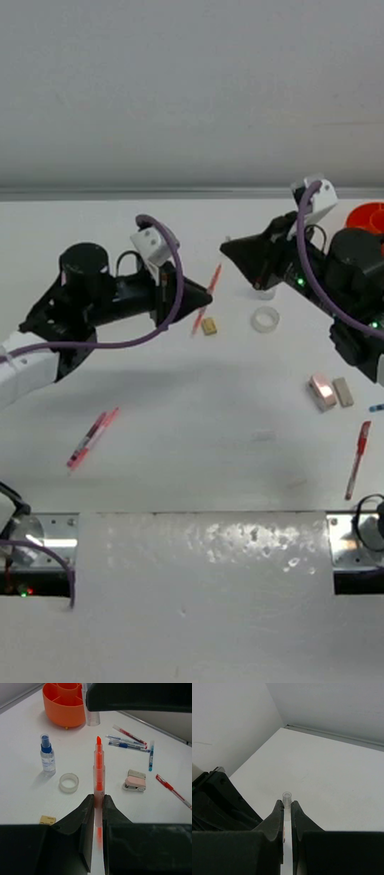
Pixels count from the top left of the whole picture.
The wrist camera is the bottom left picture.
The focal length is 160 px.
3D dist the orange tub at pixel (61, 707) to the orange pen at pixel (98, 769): 39.6 cm.
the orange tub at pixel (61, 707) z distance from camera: 45.4 cm.
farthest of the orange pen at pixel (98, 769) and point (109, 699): The orange pen at pixel (98, 769).
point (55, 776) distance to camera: 43.0 cm.
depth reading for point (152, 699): 10.0 cm.
